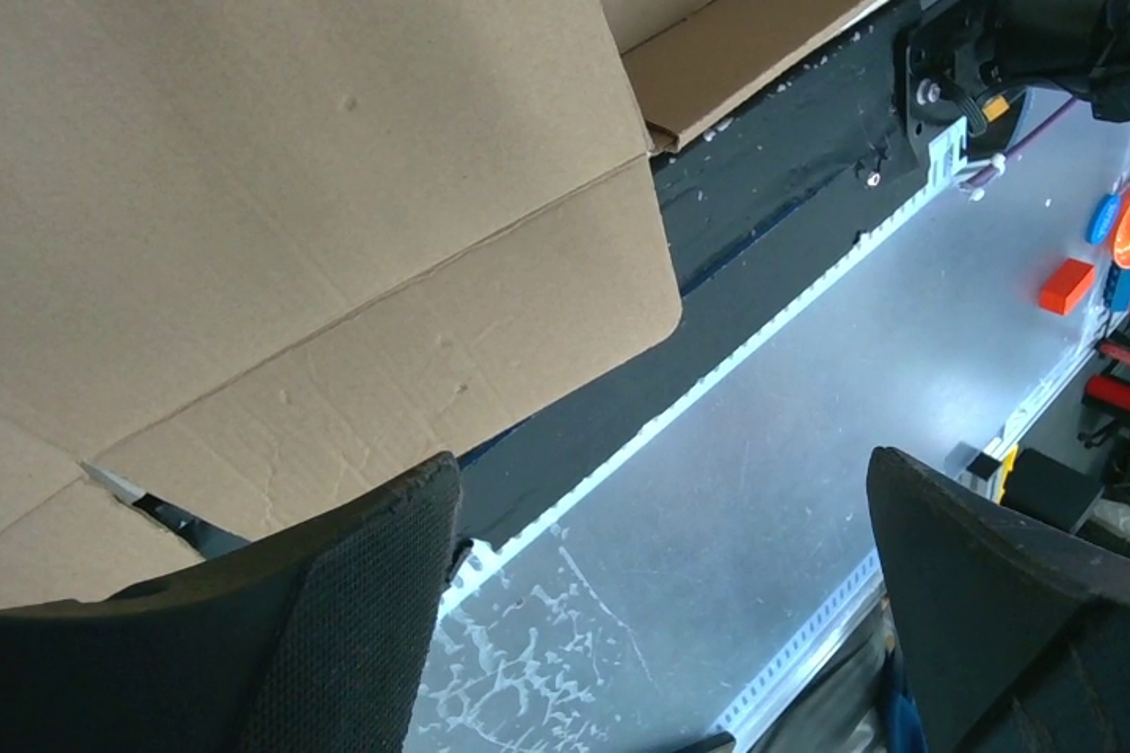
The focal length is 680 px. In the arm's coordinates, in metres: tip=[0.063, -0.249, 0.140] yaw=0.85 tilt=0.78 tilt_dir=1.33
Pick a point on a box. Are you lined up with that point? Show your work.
Box: at (330, 259)
Going straight down, the gripper lands at: (474, 325)
Gap right in the image ≈ -0.032 m
Gap up in the image ≈ 0.025 m
Image right, in the arm's axes = (cos(yaw), sin(yaw)) = (cos(0.85), sin(0.85)) = (0.660, 0.751)
Image up, in the arm's axes = (-sin(yaw), cos(yaw)) = (-0.751, 0.660)
Move = gap right × image right + gap up × image up = -0.032 × (0.660, 0.751) + 0.025 × (-0.751, 0.660) = (-0.040, -0.008) m
New position = tip + move = (0.063, -0.249) + (-0.040, -0.008) = (0.023, -0.257) m
Distance to move = √((-0.040)² + (-0.008)²) = 0.041 m
Lined up (within 0.02 m)? 0.041 ≥ 0.02, so no
